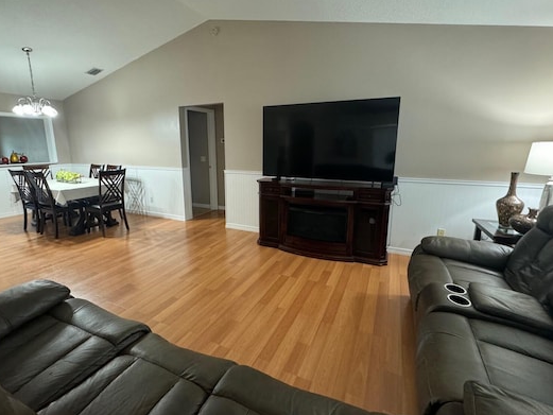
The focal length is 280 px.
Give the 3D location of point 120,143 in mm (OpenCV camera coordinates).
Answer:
(-3199, -1305, 5514)

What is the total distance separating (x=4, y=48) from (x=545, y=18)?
6.48 meters

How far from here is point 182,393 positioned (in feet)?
3.52

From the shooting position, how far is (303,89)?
12.6ft

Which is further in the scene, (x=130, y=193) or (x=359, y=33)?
(x=130, y=193)

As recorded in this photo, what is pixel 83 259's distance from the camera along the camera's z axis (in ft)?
11.1

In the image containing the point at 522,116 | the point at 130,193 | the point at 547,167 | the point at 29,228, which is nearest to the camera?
the point at 547,167

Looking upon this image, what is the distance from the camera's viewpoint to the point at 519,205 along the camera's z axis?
2792 mm

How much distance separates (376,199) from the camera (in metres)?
3.28

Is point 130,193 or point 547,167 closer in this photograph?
point 547,167

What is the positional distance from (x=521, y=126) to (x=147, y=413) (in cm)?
405

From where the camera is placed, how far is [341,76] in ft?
11.8

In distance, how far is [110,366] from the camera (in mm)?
1175

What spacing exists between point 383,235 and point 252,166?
217cm

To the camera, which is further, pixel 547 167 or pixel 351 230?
pixel 351 230

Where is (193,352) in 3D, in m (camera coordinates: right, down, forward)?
(-0.39, 0.67, 1.31)

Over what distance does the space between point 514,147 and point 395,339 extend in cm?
256

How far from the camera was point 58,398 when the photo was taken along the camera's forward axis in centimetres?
102

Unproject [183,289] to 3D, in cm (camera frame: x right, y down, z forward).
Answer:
(-94, 81, 277)

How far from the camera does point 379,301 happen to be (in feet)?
8.70

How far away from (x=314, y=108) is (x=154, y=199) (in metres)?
3.66

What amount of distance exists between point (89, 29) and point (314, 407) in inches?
197

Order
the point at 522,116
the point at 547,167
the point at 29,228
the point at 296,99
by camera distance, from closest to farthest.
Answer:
1. the point at 547,167
2. the point at 522,116
3. the point at 296,99
4. the point at 29,228
